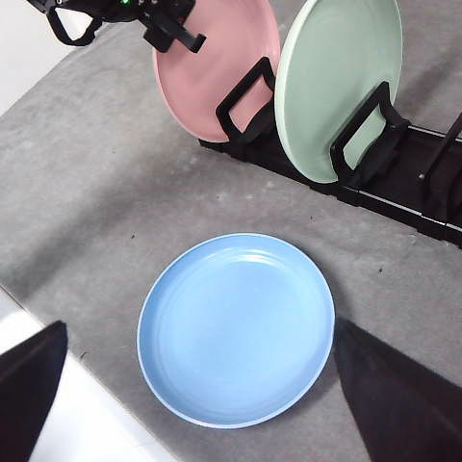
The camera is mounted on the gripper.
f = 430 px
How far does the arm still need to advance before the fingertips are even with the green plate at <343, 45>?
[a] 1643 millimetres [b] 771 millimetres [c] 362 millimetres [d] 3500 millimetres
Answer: [c] 362 millimetres
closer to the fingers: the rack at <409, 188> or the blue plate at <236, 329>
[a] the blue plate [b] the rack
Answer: [a] the blue plate
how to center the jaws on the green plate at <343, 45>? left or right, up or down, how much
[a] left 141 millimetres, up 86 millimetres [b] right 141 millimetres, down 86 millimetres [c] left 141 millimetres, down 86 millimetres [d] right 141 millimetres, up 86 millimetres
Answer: [d] right 141 millimetres, up 86 millimetres
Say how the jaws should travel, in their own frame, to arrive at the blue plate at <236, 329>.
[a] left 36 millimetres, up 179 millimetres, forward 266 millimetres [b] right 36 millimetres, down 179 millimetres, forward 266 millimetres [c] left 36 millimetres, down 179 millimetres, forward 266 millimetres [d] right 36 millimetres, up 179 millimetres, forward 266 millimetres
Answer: [b] right 36 millimetres, down 179 millimetres, forward 266 millimetres
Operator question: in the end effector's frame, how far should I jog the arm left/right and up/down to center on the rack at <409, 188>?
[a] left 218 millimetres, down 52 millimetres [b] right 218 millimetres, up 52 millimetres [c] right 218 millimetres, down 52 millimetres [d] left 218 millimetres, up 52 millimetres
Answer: [c] right 218 millimetres, down 52 millimetres
